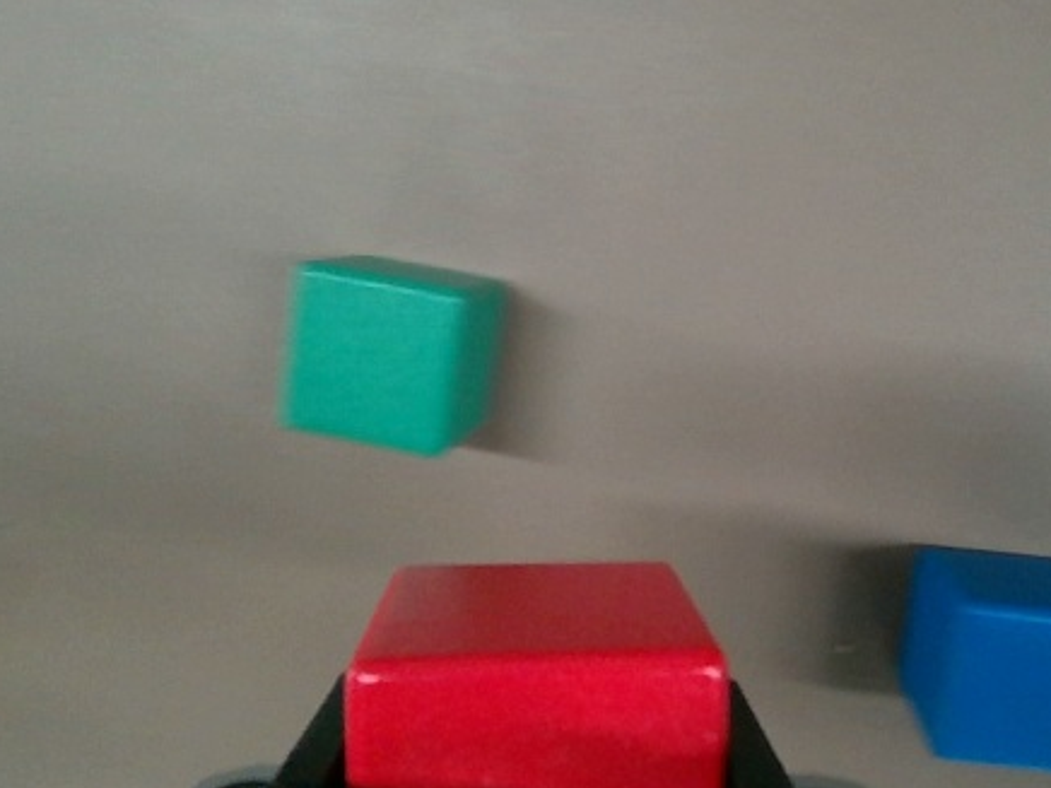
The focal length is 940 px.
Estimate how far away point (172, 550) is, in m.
0.328
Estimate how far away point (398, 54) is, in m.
0.291
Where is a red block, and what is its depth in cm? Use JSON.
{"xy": [536, 733], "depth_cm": 12.4}
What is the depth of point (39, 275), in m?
0.315
